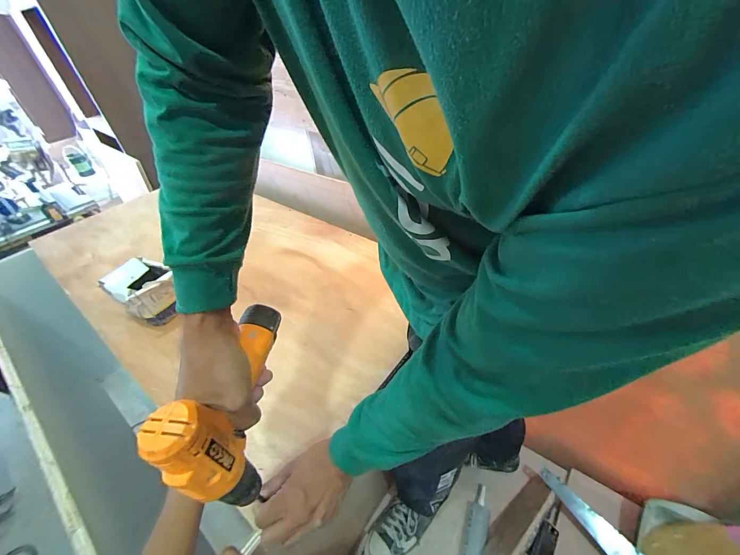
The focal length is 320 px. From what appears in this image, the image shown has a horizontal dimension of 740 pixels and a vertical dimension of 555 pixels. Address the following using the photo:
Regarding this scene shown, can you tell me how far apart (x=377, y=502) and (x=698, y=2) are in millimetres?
1153

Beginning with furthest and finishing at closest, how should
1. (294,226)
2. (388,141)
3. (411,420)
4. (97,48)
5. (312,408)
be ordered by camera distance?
(97,48), (294,226), (312,408), (411,420), (388,141)

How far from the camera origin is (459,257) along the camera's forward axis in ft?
1.006

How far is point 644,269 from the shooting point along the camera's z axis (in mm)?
112

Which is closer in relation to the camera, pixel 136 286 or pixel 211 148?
pixel 211 148

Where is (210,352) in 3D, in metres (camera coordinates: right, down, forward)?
(-0.155, 0.073, 0.310)

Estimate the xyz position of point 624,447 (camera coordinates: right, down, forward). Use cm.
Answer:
(65.4, 43.8, 82.1)

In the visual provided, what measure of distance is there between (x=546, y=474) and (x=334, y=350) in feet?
2.504

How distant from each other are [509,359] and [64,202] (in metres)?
2.865

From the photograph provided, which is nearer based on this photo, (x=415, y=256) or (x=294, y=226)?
(x=415, y=256)

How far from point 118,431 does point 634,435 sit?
178.5cm

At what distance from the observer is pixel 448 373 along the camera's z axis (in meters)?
0.317

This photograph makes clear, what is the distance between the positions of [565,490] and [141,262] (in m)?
1.247

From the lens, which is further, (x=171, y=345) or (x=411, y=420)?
(x=171, y=345)

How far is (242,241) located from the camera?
0.337 m

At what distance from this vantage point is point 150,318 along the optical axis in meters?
0.691

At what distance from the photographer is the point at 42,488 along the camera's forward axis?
169.2 cm

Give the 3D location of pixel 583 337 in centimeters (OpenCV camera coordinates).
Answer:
(11.5, 3.2, 17.2)

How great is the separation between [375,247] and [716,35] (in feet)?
2.678

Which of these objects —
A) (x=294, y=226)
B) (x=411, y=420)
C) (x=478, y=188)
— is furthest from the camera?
(x=294, y=226)

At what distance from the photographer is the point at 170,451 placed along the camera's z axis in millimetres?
259

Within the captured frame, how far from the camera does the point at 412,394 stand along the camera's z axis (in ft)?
1.140

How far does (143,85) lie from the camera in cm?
27.8
